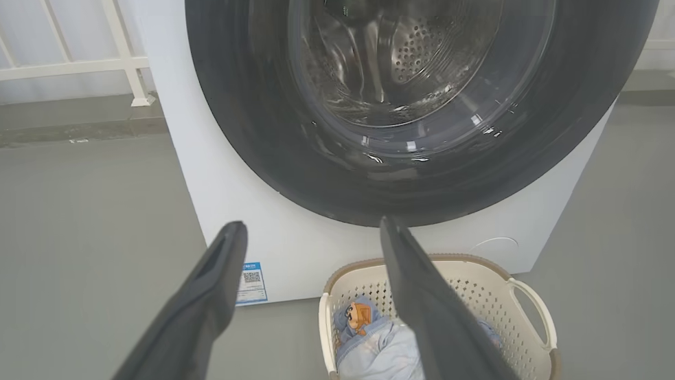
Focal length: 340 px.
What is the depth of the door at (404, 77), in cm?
36.3
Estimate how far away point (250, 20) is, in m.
0.326
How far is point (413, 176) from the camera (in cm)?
45.0
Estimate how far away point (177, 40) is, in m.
0.347
